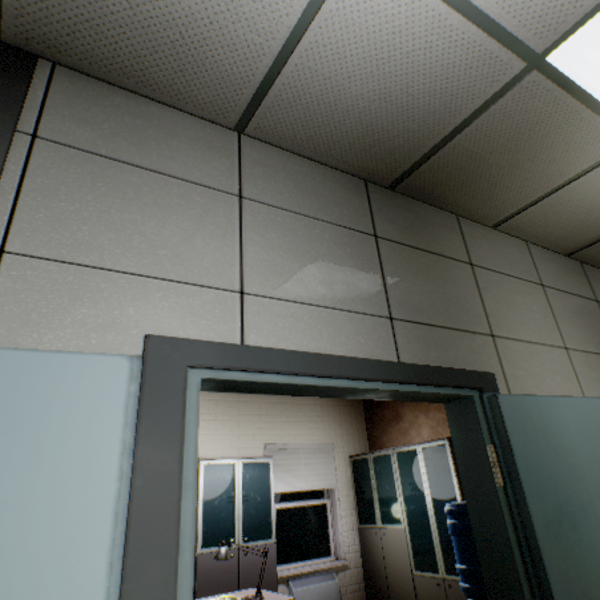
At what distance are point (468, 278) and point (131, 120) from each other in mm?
2092

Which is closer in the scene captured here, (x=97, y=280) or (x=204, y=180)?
(x=97, y=280)

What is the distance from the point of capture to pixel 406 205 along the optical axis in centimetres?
263

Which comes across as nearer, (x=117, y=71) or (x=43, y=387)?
(x=43, y=387)

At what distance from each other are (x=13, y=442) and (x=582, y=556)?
2.35 metres

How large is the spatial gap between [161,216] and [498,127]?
175 cm

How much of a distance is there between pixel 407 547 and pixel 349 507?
131 cm

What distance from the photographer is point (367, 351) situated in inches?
77.8

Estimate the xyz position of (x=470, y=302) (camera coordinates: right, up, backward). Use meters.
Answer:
(1.03, -0.01, -2.57)

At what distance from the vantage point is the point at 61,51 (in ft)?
5.34

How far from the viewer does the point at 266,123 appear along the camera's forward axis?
203 centimetres

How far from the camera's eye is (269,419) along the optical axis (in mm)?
7114

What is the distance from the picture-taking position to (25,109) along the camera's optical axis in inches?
61.0

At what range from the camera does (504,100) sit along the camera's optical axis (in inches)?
78.6

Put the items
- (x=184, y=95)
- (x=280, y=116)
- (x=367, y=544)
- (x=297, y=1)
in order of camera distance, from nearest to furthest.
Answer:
(x=297, y=1) → (x=184, y=95) → (x=280, y=116) → (x=367, y=544)

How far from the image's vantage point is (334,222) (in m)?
2.20

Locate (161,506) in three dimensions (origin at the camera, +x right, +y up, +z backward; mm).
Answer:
(-401, -595, -1286)

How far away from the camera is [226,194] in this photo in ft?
6.22

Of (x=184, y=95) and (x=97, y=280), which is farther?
(x=184, y=95)

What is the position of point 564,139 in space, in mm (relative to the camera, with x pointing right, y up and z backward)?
(1457, 890, -2270)

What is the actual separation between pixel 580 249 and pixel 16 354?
392cm

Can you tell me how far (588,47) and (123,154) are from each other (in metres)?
2.03

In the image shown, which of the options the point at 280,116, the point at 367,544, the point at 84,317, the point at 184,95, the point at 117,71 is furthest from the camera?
the point at 367,544
